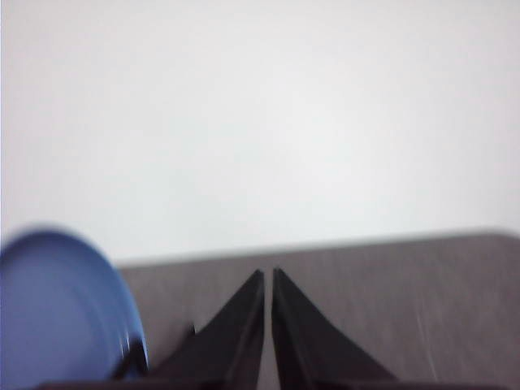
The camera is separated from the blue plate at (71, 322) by 338 mm.
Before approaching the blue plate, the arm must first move 180 mm to the left and 161 mm down.
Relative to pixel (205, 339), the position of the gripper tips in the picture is higher.
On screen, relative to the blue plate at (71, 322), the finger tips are higher.
